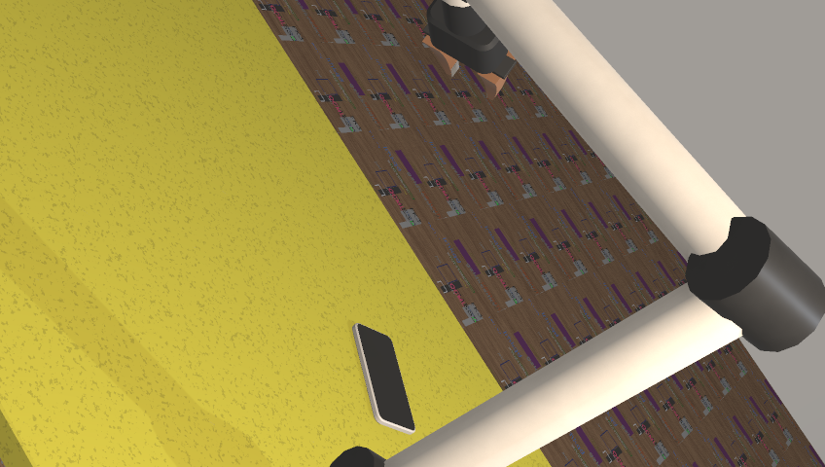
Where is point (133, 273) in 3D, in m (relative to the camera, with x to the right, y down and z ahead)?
(-0.280, 0.041, 1.282)

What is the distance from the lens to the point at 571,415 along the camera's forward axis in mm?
1071

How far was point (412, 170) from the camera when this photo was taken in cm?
404.3

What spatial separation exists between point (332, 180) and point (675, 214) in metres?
0.78

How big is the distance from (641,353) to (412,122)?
328.8 centimetres

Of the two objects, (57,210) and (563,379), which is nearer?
(563,379)

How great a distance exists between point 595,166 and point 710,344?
4608 millimetres

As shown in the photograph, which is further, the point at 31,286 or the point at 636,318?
the point at 31,286

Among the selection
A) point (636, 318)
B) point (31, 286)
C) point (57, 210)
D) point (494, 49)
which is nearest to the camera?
point (636, 318)

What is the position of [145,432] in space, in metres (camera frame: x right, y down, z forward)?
(-0.243, 0.181, 1.162)

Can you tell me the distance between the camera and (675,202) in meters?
1.02

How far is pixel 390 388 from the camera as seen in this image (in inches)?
59.79

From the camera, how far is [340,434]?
4.593ft

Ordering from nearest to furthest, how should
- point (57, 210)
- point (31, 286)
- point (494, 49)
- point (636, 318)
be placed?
point (636, 318) < point (31, 286) < point (57, 210) < point (494, 49)

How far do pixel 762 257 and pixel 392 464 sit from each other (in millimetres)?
397

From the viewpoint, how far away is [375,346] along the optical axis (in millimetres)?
1547

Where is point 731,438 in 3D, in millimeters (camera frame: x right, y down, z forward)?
(1221, 785, 4895)

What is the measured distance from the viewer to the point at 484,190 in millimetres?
4422

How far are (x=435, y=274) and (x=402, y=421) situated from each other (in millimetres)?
2250

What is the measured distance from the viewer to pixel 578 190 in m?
5.20

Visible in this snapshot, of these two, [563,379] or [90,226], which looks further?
[90,226]

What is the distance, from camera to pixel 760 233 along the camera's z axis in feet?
3.20

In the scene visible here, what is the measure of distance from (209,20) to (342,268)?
394mm
